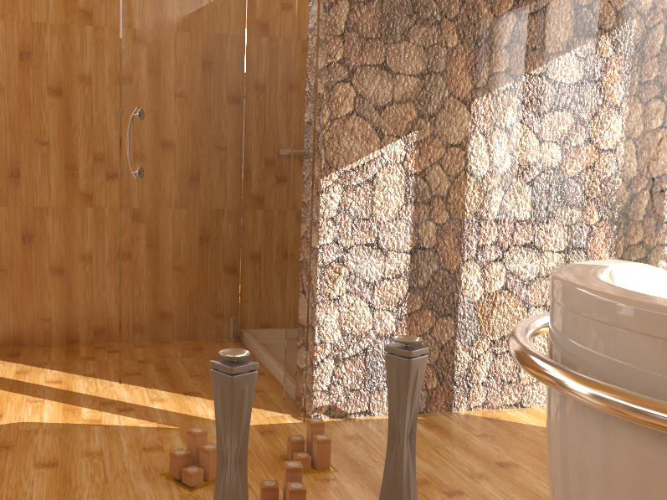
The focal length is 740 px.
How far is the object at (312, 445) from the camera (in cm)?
219.8
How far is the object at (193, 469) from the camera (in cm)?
208.4
